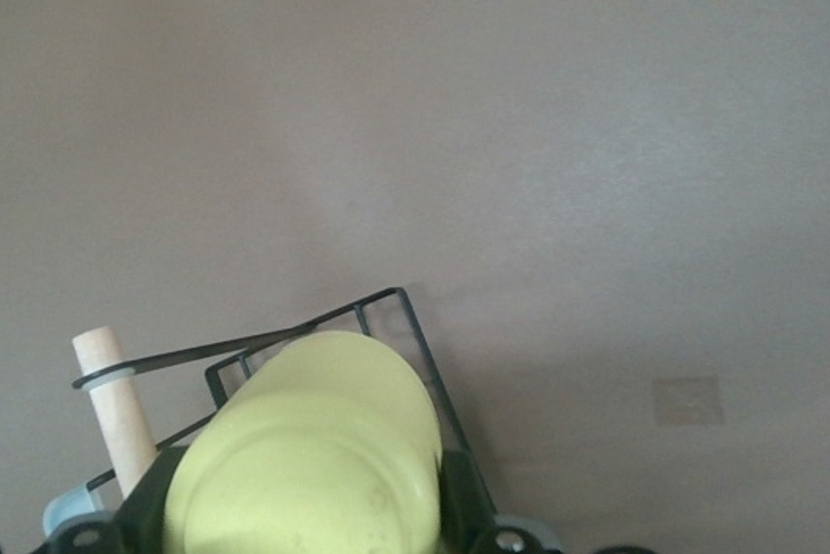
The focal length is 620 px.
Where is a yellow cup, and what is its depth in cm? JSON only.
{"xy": [302, 483], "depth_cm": 12.1}
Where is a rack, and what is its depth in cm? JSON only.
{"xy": [389, 308], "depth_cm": 34.6}
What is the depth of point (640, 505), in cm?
30.5
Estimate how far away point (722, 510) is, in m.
0.29
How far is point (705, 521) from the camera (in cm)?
29.6
